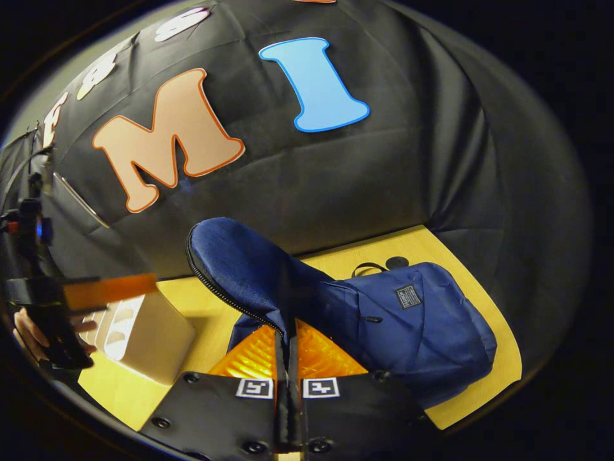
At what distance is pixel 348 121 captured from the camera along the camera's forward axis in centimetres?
38.0

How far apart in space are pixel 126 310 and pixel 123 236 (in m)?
0.337

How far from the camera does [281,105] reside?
35.2cm

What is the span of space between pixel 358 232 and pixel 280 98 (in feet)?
1.374

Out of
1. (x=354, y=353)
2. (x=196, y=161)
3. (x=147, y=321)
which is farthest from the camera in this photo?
(x=196, y=161)

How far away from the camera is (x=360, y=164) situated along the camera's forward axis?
0.434 meters

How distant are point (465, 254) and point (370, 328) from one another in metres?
0.456

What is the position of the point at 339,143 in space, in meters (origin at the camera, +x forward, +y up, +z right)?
(0.406, 0.215, 0.074)

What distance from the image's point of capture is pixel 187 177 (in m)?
0.398

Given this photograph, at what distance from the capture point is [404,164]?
43.9cm

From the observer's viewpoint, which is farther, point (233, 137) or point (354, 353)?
point (233, 137)

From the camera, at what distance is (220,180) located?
42.2cm

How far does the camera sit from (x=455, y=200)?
484mm

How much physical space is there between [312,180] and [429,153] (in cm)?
32.1

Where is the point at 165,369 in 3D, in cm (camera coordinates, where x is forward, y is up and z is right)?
(23.8, -31.6, -27.4)

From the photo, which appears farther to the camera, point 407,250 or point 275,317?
point 407,250

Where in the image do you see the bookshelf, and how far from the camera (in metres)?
(145, 333), 0.240 metres

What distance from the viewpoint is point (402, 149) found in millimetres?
418
